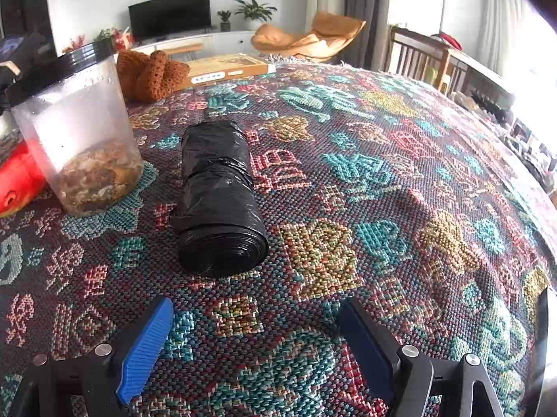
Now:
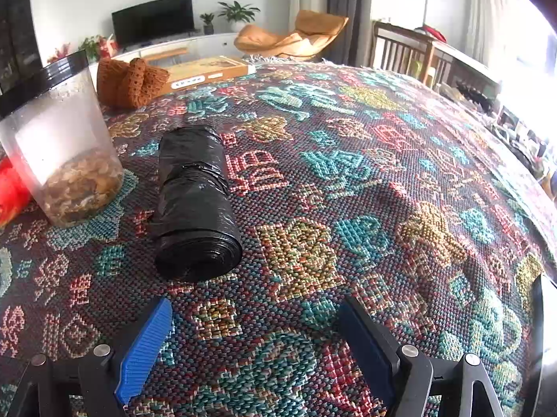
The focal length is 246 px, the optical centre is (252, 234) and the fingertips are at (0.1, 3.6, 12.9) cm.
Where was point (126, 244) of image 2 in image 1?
[145, 236]
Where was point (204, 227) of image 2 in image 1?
[231, 222]
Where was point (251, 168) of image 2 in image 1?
[274, 167]
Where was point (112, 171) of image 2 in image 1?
[131, 163]
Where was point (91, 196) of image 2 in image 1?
[110, 186]
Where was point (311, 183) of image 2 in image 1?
[333, 185]
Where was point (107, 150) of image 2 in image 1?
[126, 141]
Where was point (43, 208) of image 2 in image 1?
[59, 196]
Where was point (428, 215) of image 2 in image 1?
[444, 223]
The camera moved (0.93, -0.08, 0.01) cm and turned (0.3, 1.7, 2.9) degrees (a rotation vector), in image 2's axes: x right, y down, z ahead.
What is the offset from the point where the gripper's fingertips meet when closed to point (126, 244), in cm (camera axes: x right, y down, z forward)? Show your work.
Match in image 1: (145, 236)
Lens distortion: too large to triangulate
Depth by eye ≈ 14.7 cm
Right of the camera ≈ -8.4 cm
Down from the camera ≈ 0.7 cm
From the fingertips = (right, down, depth) − fingertips = (-8.4, 0.7, 14.7) − (0.1, 3.6, 12.9) = (-8.5, -2.9, 1.8) cm
If I closed now, would that point be between the fingertips? no
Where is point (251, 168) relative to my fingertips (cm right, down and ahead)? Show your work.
Match in image 1: (274, 167)
Lens distortion: too large to triangulate
Depth by eye ≈ 18.9 cm
Right of the camera = (x − centre x) × depth ÷ focal length = (251 − 252) × 18.9 ÷ 246 = -0.1 cm
Down from the camera = (y − centre y) × depth ÷ focal length = (168 − 234) × 18.9 ÷ 246 = -5.1 cm
From the fingertips = (right, down, depth) − fingertips = (-0.1, -5.1, 18.9) − (0.1, 3.6, 12.9) = (-0.2, -8.7, 6.0) cm
If I closed now, would that point be between the fingertips? no
